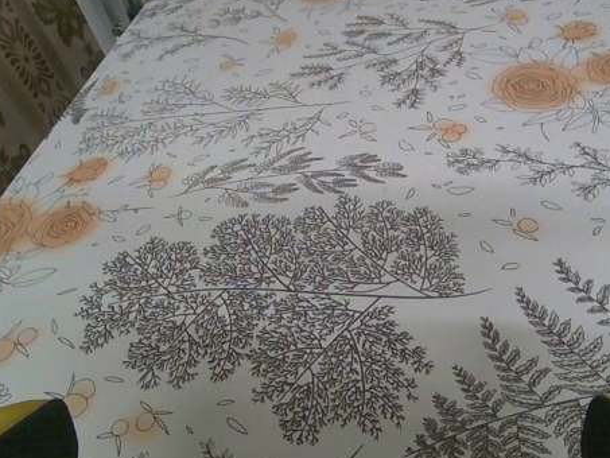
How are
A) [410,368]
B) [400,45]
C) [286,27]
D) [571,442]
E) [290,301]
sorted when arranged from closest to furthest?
[571,442] < [410,368] < [290,301] < [400,45] < [286,27]

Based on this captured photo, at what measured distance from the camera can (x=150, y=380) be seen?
19.1 centimetres

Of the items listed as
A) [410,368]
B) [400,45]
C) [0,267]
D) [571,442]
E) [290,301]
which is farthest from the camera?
[400,45]

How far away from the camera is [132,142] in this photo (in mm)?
294

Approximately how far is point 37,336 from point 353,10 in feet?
0.883

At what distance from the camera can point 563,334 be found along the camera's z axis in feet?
0.560

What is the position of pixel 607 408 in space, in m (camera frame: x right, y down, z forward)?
(0.050, 0.030, 0.085)

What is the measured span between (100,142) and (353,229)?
0.167 meters

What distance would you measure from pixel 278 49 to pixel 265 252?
6.49 inches

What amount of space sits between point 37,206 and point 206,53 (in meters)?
0.146

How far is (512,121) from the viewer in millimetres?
244

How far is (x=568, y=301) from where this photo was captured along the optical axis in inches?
7.02

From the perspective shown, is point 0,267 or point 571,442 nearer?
point 571,442

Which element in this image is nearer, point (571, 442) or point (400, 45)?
point (571, 442)

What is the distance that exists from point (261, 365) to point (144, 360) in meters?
0.046

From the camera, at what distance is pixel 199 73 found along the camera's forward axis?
1.081 ft

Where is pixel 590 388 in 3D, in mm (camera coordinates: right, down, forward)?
(88, 49, 158)

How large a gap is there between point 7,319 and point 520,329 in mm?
206

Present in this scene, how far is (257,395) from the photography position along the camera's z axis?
17.9 cm

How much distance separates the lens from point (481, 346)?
0.571ft

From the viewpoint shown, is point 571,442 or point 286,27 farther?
point 286,27

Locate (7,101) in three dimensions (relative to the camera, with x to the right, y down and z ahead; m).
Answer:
(-0.209, -0.090, 0.371)

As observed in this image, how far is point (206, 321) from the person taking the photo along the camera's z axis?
0.203 metres
